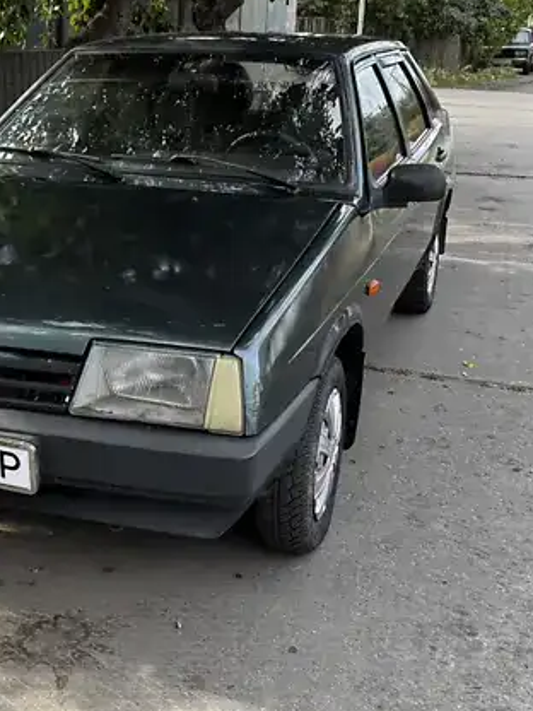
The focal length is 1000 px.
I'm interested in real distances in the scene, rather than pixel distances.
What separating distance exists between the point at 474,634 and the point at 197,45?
8.40 feet

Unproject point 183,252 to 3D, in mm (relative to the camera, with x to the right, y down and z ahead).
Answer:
(-251, -313, 3011)

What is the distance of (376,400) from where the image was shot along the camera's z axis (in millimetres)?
4610

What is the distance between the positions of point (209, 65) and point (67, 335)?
6.11 feet

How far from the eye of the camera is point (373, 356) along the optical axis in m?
5.11

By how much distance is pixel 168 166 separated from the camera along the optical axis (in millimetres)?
3672

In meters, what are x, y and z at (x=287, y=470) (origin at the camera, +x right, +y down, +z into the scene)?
(0.06, 0.33, 2.97)

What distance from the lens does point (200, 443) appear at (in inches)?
99.6

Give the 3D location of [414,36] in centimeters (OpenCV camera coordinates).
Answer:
(471, -1010, 3126)

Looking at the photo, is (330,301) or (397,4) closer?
(330,301)

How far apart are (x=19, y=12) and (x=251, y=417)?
432cm

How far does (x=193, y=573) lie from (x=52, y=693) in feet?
2.17

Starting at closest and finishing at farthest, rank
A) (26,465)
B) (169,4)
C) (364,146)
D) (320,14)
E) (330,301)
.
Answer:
(26,465) → (330,301) → (364,146) → (169,4) → (320,14)

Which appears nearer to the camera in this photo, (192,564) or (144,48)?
(192,564)

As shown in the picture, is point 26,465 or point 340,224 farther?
point 340,224

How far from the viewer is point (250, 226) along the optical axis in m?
3.21

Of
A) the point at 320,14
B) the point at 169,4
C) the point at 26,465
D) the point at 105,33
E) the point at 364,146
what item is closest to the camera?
the point at 26,465

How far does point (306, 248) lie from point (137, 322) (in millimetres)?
671

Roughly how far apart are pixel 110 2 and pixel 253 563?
578 cm

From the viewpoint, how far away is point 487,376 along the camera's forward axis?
4987 mm

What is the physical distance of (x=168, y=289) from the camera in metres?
2.79

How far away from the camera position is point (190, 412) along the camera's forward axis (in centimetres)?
254

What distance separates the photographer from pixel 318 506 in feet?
10.7
